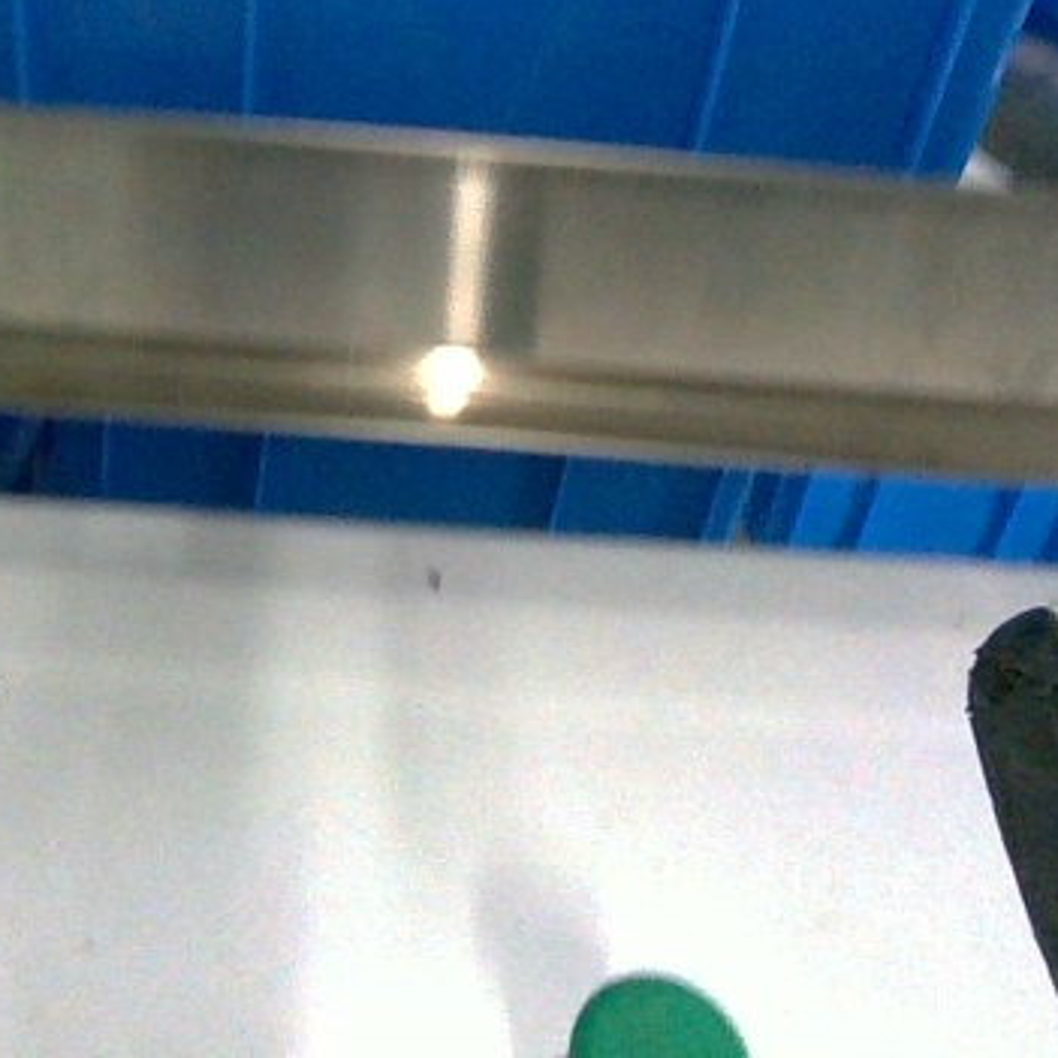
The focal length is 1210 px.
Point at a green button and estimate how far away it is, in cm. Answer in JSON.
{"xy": [646, 1029], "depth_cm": 24.1}
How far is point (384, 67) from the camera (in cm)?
34.8
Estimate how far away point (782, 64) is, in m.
0.345
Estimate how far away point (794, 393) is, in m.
0.378
